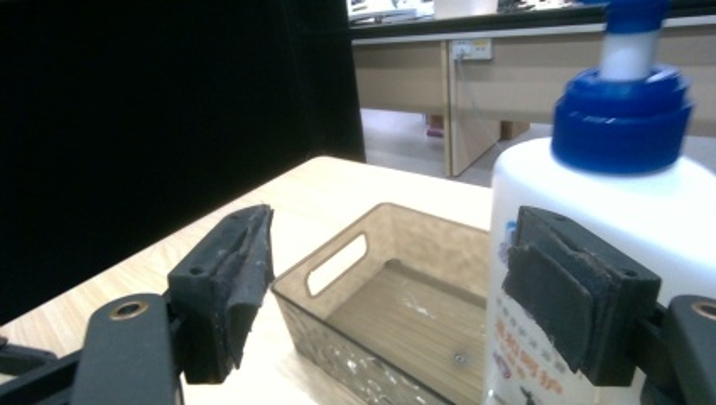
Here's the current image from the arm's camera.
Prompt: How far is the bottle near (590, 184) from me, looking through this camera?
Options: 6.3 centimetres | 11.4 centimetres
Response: 11.4 centimetres

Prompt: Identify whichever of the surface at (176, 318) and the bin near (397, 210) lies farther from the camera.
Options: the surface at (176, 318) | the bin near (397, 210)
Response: the bin near (397, 210)

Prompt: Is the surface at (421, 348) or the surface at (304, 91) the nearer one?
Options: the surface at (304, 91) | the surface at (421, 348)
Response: the surface at (421, 348)

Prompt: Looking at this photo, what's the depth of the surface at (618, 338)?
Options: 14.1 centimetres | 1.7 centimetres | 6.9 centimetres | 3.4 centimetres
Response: 6.9 centimetres

